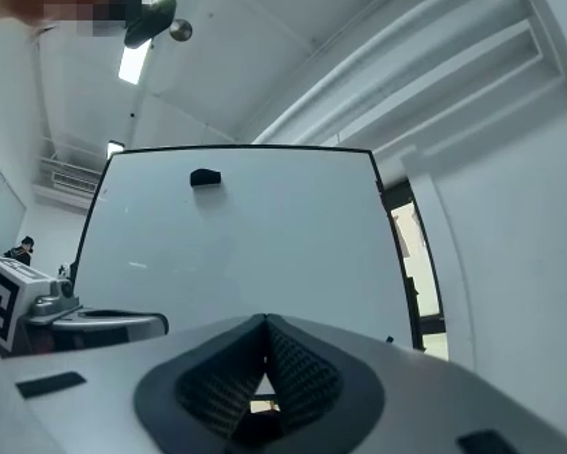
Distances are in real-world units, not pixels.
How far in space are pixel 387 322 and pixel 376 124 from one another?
1070mm

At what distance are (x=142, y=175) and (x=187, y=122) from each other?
212.2cm

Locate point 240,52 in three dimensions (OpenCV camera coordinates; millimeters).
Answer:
(-403, -1748, 1623)

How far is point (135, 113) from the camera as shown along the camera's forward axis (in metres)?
2.067

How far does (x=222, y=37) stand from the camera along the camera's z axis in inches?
57.46

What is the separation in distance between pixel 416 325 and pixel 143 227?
102.1 cm

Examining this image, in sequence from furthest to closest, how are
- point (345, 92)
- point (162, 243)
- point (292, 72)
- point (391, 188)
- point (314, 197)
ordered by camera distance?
point (292, 72), point (391, 188), point (345, 92), point (314, 197), point (162, 243)

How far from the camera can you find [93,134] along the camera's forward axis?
218.6 cm

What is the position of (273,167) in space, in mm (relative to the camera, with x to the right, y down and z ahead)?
(-39, -238, 789)

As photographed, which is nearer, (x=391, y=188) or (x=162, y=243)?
(x=162, y=243)

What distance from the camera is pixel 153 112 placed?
210.7 cm

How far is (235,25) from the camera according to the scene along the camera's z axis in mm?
1368

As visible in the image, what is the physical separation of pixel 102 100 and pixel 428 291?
378.9 cm

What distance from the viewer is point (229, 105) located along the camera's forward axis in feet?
7.216

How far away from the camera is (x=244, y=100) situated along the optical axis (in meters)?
2.154

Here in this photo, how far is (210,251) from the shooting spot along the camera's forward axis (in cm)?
64.0

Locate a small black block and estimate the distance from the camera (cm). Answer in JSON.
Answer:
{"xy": [207, 177], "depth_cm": 69.9}

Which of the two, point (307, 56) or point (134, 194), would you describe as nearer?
point (134, 194)
